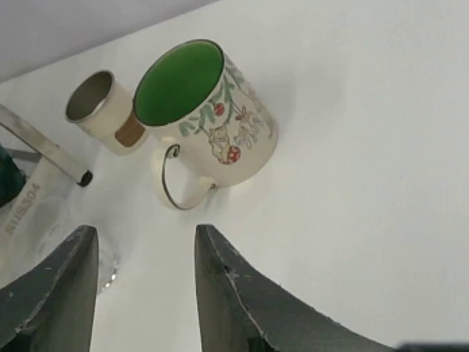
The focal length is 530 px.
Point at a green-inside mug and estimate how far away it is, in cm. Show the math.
Pixel: (222, 141)
Edge pixels: (163, 56), (231, 184)
Size in the image = √((231 − 163)² + (184 − 56)²) = 145 px
True size ≈ 14.3 cm
Depth = focal length × true size / size in the image = 530 × 14.3 / 145 = 52.3 cm
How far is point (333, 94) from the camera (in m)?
0.513
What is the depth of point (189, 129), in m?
0.463
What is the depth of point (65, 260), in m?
0.112
